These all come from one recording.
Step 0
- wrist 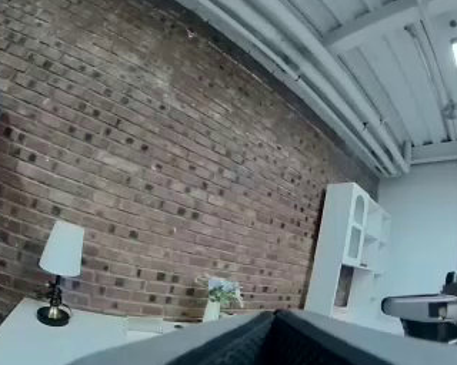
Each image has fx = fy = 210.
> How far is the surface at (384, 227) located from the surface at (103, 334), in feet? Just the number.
7.9
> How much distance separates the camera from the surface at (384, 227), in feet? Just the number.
6.0
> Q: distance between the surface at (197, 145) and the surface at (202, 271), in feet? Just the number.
2.3
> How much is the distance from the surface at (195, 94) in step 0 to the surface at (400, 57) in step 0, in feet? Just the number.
5.4
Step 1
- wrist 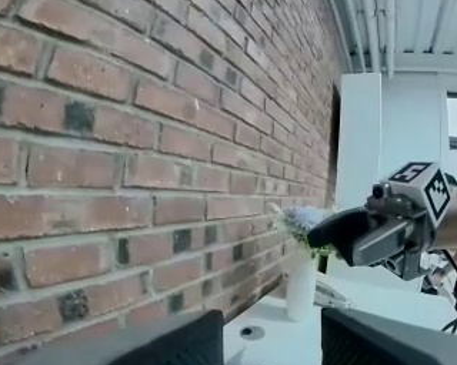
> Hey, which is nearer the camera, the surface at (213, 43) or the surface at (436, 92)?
surface at (213, 43)
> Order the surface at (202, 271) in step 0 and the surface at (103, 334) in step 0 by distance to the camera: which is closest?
surface at (103, 334) in step 0
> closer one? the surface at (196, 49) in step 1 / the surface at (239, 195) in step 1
surface at (196, 49) in step 1
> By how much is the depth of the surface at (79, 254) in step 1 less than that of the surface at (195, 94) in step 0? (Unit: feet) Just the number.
3.3
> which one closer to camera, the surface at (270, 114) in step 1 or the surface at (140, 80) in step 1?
surface at (140, 80) in step 1
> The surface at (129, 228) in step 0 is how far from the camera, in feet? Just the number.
3.3
